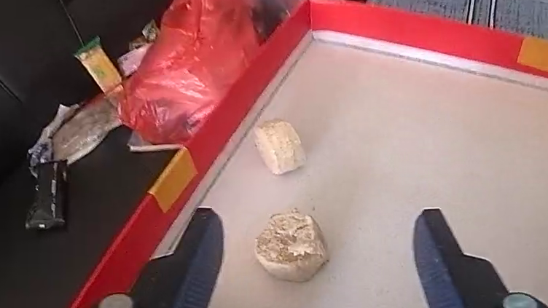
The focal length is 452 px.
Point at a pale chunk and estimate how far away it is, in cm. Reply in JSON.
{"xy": [291, 247], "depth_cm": 15.3}
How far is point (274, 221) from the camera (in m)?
0.162
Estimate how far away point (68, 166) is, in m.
0.674
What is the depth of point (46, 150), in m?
0.690
